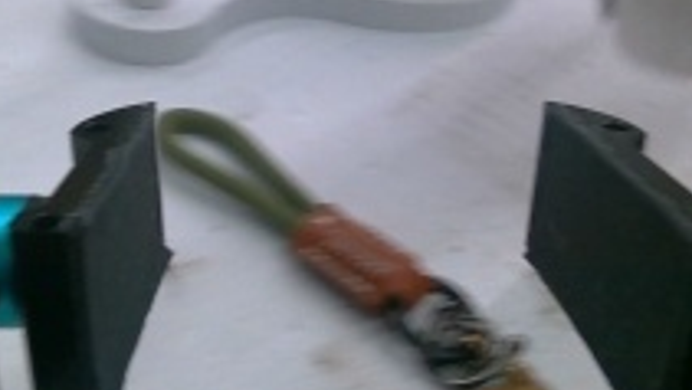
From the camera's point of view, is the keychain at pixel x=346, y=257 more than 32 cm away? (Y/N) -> N.
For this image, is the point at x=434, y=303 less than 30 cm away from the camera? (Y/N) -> Y.
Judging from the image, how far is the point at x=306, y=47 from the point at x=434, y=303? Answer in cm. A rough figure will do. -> I get 14 cm.
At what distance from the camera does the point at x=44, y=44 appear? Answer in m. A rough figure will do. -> It's about 0.26 m away.
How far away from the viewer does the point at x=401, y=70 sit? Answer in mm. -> Looks like 297 mm.
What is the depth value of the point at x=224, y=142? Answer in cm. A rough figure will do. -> 24 cm or so.
